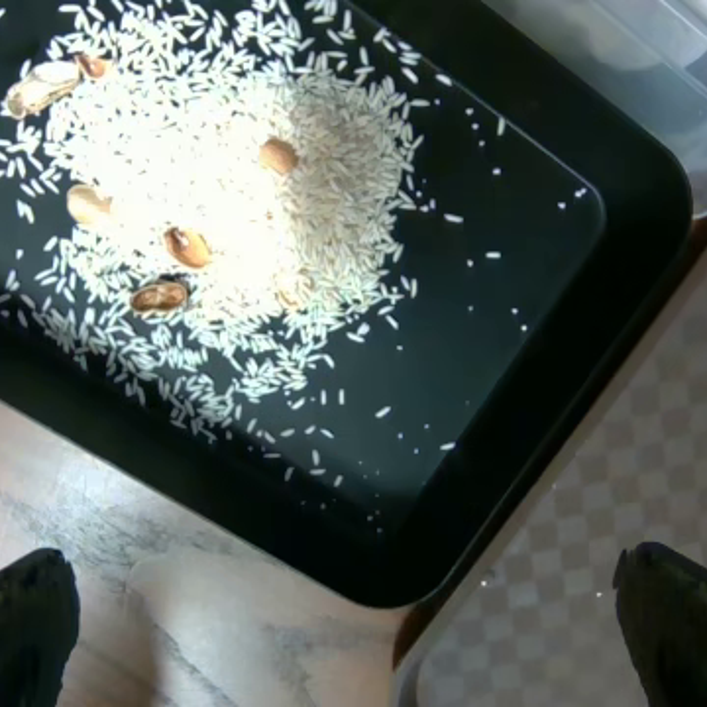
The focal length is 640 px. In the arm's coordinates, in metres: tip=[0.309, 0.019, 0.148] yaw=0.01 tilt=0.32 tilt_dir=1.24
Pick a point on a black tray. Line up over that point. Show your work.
Black tray: at (380, 533)
Going straight down, the gripper lands at: (295, 381)
Error right in the image ≈ 0.034 m
Error up in the image ≈ -0.064 m
Image right, in the arm's axes = (cos(yaw), sin(yaw)) = (cos(0.01), sin(0.01)) = (1.000, 0.010)
Image up, in the arm's axes = (-sin(yaw), cos(yaw)) = (-0.010, 1.000)
Move = error right × image right + error up × image up = 0.034 × (1.000, 0.010) + (-0.064) × (-0.010, 1.000) = (0.035, -0.064) m
Target = tip + move = (0.309, 0.019) + (0.035, -0.064) = (0.344, -0.045) m
Length of the move = √(0.035² + (-0.064)²) = 0.073 m
Lined up to begin with (within 0.02 m)? 0.073 ≥ 0.02, so no
